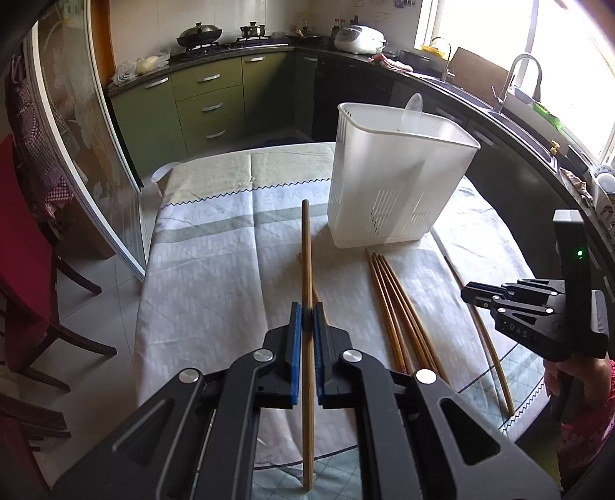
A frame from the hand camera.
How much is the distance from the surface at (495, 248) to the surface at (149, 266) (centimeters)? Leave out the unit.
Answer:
52.4
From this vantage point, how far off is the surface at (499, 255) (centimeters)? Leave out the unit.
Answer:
29.8
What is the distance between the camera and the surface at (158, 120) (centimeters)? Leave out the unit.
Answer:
112.9
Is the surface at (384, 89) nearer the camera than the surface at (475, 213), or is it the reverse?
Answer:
surface at (475, 213)
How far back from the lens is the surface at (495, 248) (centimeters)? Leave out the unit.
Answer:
30.7
